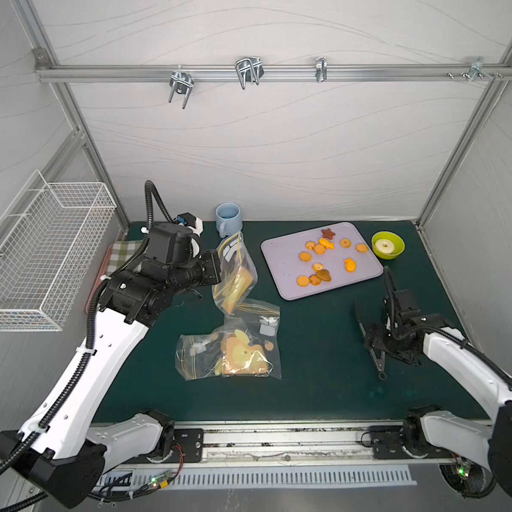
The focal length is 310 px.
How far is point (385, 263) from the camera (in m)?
1.110
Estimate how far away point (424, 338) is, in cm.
60.0
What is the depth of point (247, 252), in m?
0.827
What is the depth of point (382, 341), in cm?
78.4
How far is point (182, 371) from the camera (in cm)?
84.0
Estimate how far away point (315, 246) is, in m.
1.148
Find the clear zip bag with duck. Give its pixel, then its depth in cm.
(232, 350), 86.1 cm
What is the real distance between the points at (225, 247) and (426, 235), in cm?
92.8
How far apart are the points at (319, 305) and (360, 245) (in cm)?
30.8
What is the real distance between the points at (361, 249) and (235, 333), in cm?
56.4
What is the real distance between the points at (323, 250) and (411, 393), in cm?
52.1
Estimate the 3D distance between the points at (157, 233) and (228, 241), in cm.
24.9
